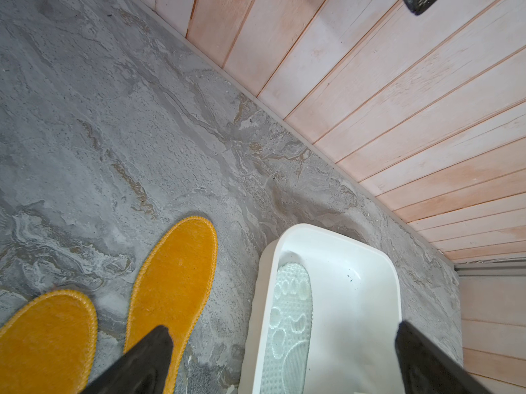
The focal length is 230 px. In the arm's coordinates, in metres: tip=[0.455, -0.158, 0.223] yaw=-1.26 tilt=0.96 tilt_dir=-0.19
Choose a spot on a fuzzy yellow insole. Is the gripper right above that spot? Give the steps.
Fuzzy yellow insole: at (172, 287)
Spot straight below the gripper: (183, 305)
Error right in the image: about -0.013 m
Error up in the image: about 0.018 m
Image right, in the arm's axes = (cos(yaw), sin(yaw)) = (cos(-1.26), sin(-1.26)) = (0.306, -0.952)
Image up, in the arm's axes = (-sin(yaw), cos(yaw)) = (0.952, 0.306)
Move = error right * image right + error up * image up = -0.013 * (0.306, -0.952) + 0.018 * (0.952, 0.306) = (0.013, 0.018) m
Target = tip + move = (0.455, -0.158) + (0.013, 0.018) = (0.468, -0.140) m
Distance to move = sqrt(0.013^2 + 0.018^2) = 0.022 m
Lined up (within 0.02 m)? 0.022 >= 0.02, so no
